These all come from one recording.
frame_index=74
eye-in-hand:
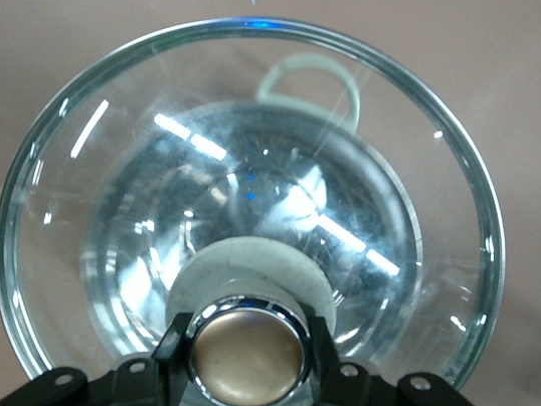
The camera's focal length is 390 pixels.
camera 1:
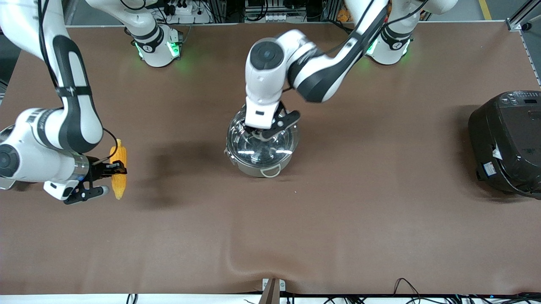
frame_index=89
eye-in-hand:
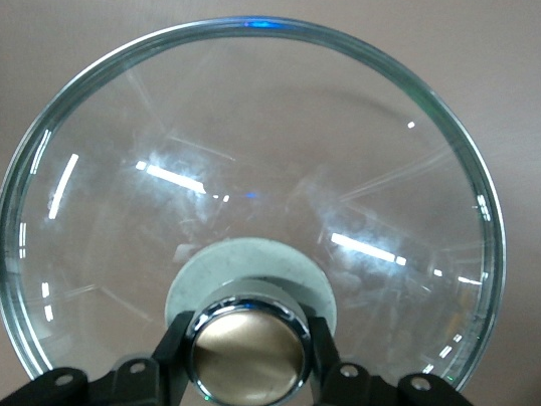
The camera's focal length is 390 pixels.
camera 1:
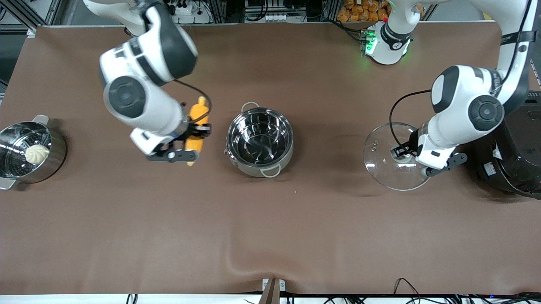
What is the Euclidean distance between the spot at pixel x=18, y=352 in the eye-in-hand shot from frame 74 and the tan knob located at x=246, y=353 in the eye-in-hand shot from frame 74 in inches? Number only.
5.1
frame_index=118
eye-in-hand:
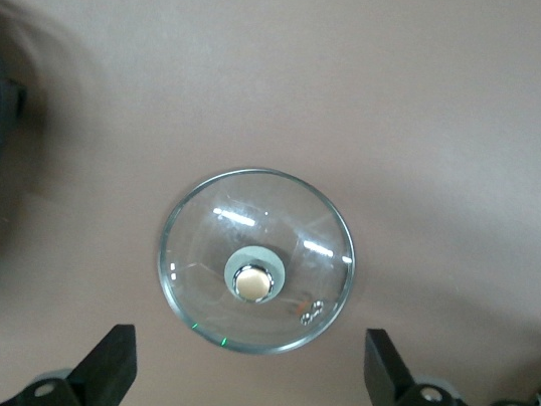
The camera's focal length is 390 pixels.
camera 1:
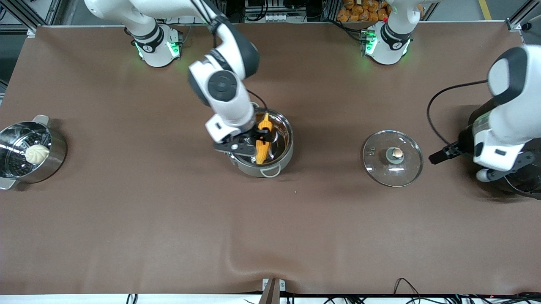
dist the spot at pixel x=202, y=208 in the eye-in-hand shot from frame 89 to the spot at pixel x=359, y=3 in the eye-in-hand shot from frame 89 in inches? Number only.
7.9
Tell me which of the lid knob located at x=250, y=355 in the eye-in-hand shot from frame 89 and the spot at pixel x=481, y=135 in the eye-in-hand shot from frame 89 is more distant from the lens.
spot at pixel x=481, y=135 in the eye-in-hand shot from frame 89
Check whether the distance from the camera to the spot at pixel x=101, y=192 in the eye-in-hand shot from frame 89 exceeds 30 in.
No
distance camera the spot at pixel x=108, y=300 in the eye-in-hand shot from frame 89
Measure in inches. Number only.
13.3
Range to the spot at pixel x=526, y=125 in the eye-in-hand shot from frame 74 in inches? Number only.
15.5
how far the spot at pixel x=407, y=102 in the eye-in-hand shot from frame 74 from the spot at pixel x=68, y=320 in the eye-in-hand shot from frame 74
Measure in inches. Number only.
13.4
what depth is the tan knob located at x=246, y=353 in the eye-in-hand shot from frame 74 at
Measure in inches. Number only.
5.3
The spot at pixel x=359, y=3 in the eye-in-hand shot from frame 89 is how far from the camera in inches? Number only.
11.5
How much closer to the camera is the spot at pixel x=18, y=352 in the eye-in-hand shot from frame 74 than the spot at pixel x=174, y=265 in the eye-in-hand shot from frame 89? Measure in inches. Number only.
5.7
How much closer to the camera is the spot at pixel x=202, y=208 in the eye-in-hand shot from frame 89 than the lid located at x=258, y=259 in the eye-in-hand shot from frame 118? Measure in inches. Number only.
4.7
